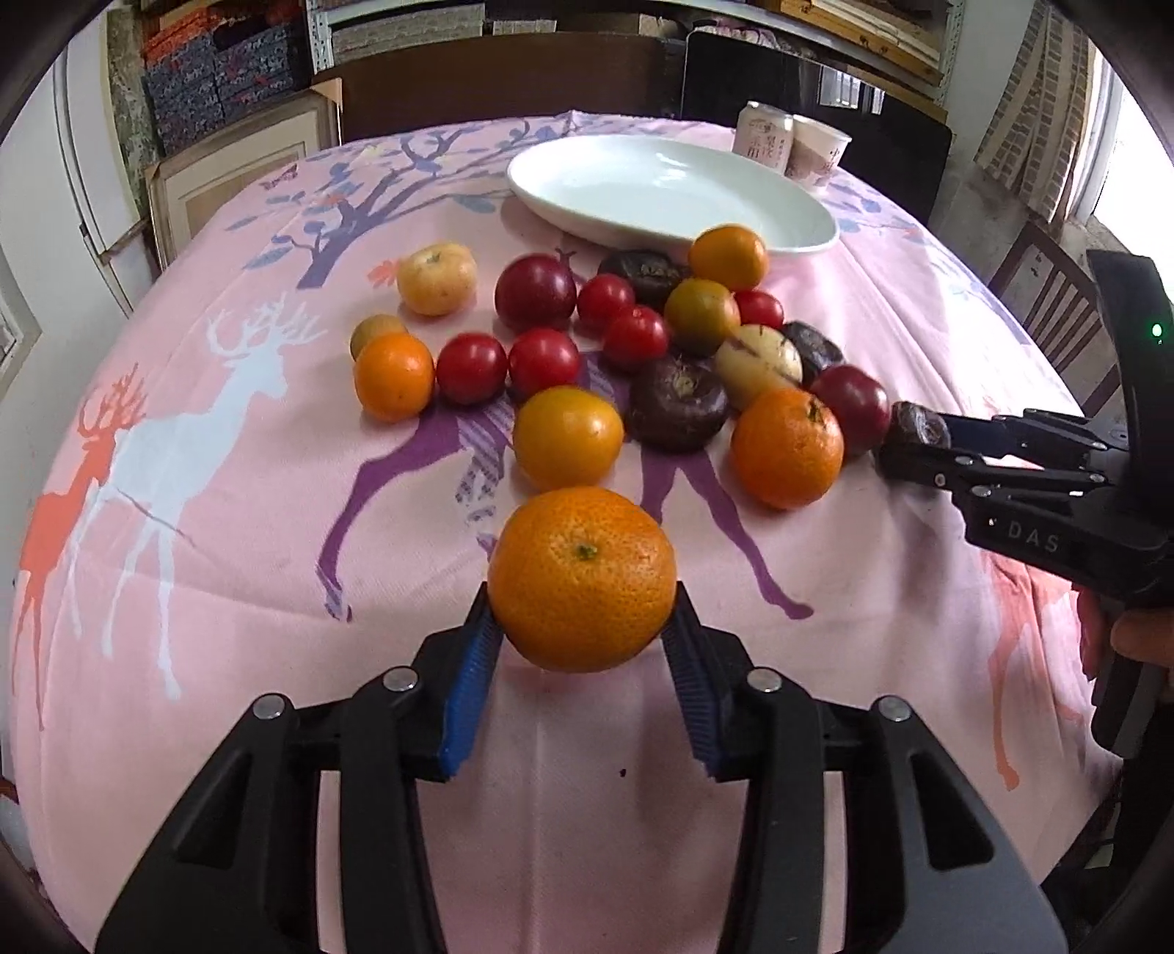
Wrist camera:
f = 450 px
Which border of the image, left or right, is nearer to the paper cup? -> right
Is the right half of the image free of the paper cup? -> no
A robot must reject the incorrect claim about distance to the camera. Which does it reject: the paper cup is nearer or the dark wrinkled fruit at pixel [679, 405] is nearer? -> the paper cup is nearer
If they were matching objects, which would take up more pixels in this wrist-camera shot, the paper cup or the dark wrinkled fruit at pixel [679, 405]? -> the dark wrinkled fruit
Scanning the photo from top to bottom, which of the paper cup or the dark wrinkled fruit at pixel [679, 405] would you reach last? -> the dark wrinkled fruit
